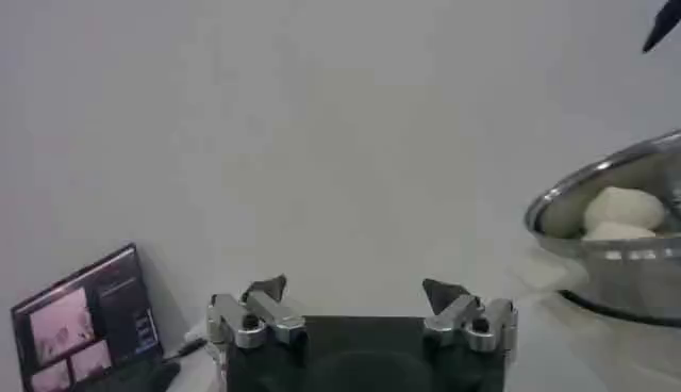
The distance between the camera and the steamer at (616, 266) comes out to 11.0 in.
Ranking the spot at (583, 232) and the laptop screen at (81, 319) by depth, the farther comes out as the laptop screen at (81, 319).
When the spot at (167, 148) and the spot at (608, 33) are compared by camera distance, the farther is the spot at (167, 148).
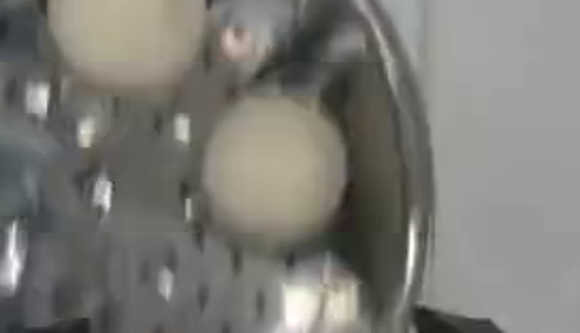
The distance between the camera and the spot at (18, 282) comes out to 11.8 in.
